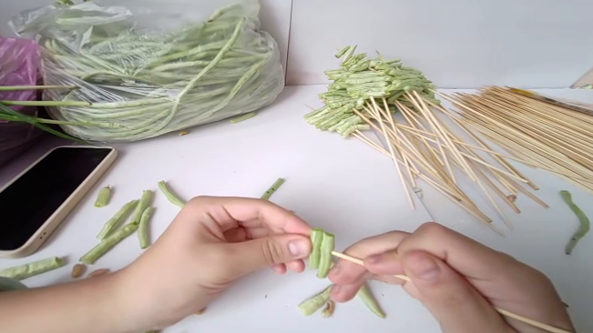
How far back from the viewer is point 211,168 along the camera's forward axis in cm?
31.4

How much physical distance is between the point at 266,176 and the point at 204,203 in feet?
0.44

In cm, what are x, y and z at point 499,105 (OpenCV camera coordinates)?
(29.9, -12.7, 46.3)

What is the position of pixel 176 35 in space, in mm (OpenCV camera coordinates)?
(-135, -197, 275)

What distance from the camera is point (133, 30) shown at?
25.8 centimetres

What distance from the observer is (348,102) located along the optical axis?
376mm

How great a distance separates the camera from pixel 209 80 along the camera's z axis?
1.049ft

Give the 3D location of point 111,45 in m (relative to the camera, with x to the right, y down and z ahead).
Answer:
(-0.202, -0.176, 0.257)

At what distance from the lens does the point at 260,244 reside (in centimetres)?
17.2

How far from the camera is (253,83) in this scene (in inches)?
14.15

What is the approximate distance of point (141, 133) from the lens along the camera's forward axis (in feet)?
1.04

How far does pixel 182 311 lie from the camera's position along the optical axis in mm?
155

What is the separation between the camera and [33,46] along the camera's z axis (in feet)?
0.78

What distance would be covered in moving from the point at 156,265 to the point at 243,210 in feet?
0.19
